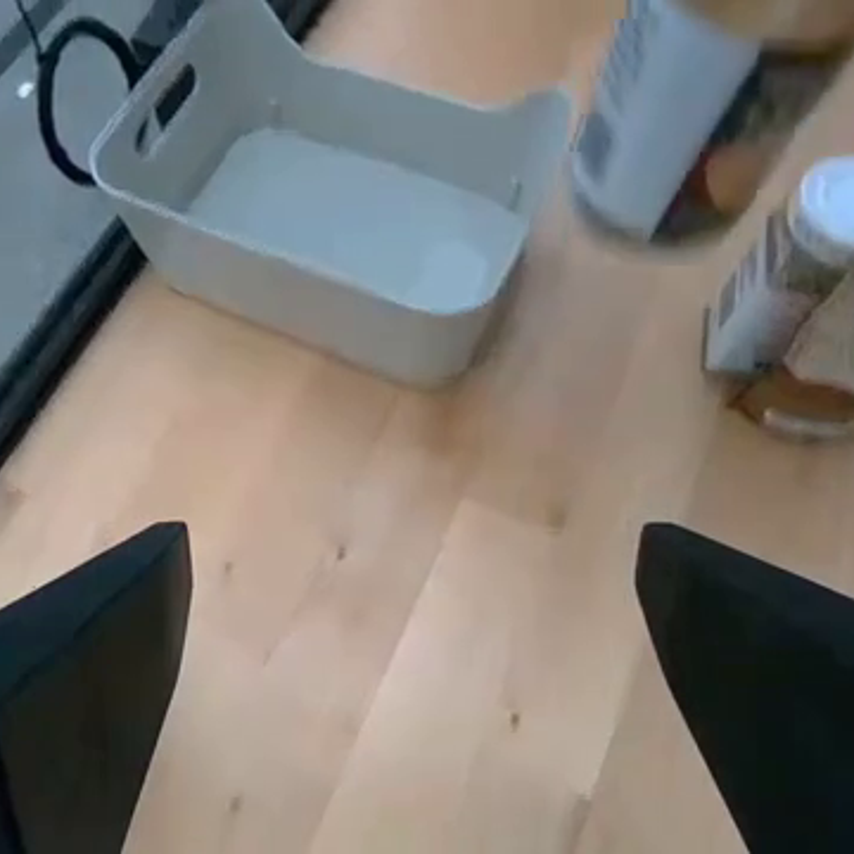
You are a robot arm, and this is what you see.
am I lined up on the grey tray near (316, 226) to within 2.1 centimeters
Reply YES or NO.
NO.
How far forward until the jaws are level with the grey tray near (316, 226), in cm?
Approx. 34 centimeters.
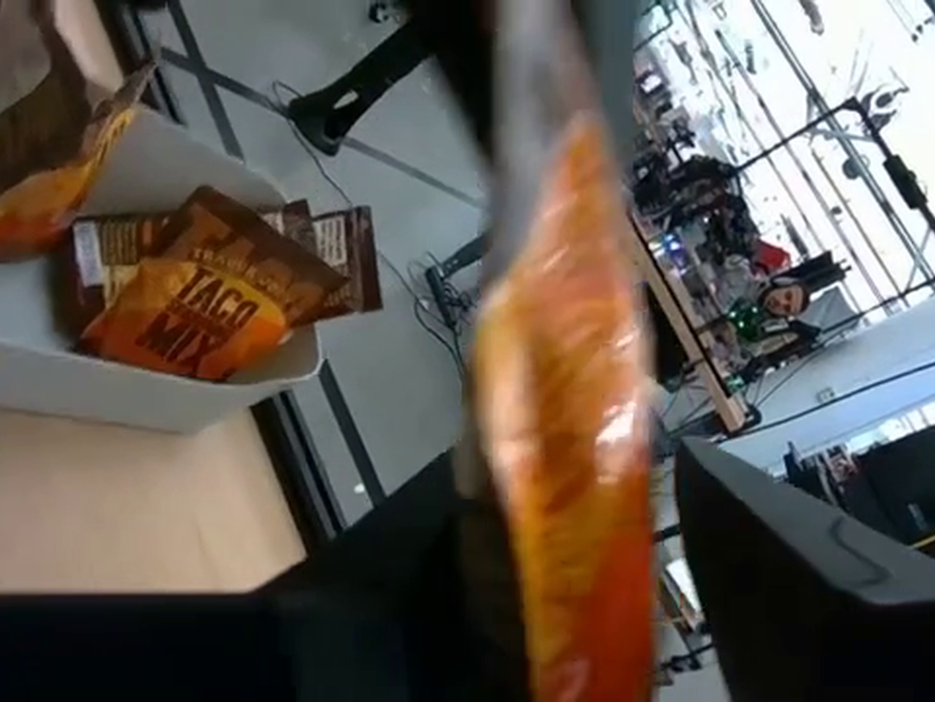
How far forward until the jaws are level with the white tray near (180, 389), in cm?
Approx. 17 centimeters.
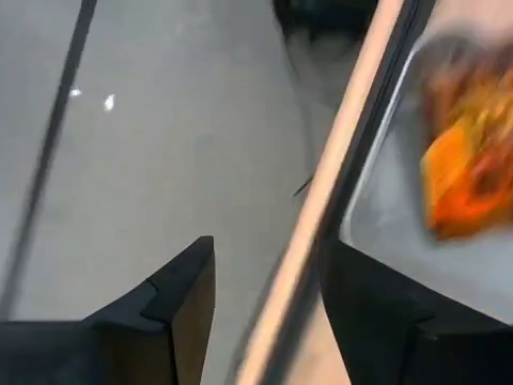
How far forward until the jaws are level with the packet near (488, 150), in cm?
Approx. 11 centimeters.
